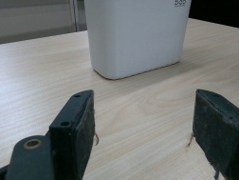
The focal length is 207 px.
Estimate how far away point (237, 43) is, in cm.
42.6
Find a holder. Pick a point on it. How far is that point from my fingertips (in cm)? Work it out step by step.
Where the fingertips would meet: pixel (145, 103), depth: about 11.4 cm
Holder: pixel (138, 27), depth: about 25.7 cm
Ahead = object depth - fingertip depth = 25.7 - 11.4 = 14.3 cm
Right of the fingertips: about 0.4 cm
Down from the fingertips: about -8.4 cm
Straight-line distance = sqrt(ahead^2 + right^2 + down^2) = sqrt(14.3^2 + 0.4^2 + (-8.4)^2) = 16.6 cm
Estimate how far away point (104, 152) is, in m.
0.171
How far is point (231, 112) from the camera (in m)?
0.078
